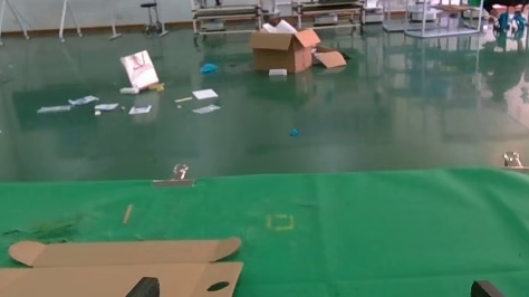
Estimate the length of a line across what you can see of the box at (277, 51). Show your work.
True size ~ 57.0 cm
Edge pixels: (254, 52), (311, 50)
Size in the image = sqrt((311 - 254)**2 + (52 - 50)**2) = 57 px
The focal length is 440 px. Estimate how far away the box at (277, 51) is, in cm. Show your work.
Distance from the camera = focal length * true size / size in the image = 440 * 57.0 / 57 = 440.0 cm
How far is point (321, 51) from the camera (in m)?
4.780
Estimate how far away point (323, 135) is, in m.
3.121
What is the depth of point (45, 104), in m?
3.858
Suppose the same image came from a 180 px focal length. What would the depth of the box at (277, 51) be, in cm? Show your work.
Distance from the camera = focal length * true size / size in the image = 180 * 57.0 / 57 = 180.0 cm
